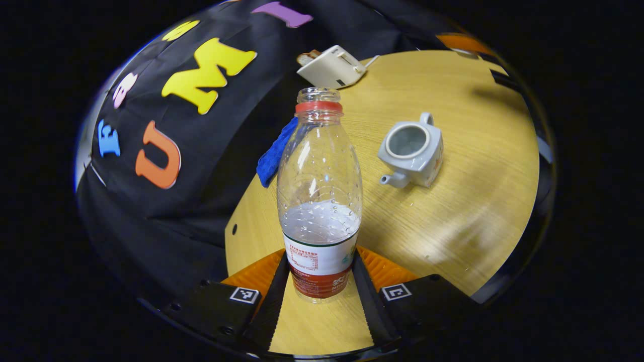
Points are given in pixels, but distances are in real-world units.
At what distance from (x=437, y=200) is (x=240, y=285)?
19.6 cm

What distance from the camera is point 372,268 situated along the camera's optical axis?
0.095m

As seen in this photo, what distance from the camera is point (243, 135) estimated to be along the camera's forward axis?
20.92 inches

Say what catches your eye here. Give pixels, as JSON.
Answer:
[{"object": "teapot", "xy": [412, 149]}, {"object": "water bottle", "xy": [320, 201]}]

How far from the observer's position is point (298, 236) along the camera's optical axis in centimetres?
9.2

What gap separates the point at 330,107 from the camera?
0.081 metres

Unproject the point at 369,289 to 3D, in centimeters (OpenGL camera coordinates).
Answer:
(2.8, -7.0, -7.2)

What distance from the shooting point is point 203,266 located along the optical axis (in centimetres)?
55.1

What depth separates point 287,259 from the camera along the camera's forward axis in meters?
0.120

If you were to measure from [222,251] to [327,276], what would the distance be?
0.886 meters

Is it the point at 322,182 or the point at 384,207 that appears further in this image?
the point at 384,207

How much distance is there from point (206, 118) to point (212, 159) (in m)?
0.188

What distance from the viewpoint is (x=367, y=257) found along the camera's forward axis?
0.368 feet

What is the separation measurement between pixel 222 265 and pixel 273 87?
0.978 m

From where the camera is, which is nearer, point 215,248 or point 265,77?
point 265,77

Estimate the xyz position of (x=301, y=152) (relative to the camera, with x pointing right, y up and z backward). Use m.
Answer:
(-0.011, 0.020, -0.085)

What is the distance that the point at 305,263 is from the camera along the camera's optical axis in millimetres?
96
